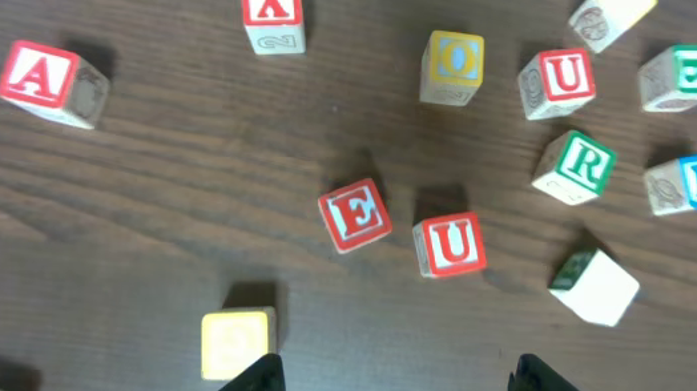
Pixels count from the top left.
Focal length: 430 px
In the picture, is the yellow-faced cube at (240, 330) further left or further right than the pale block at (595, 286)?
left
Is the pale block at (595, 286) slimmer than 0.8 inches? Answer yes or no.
no
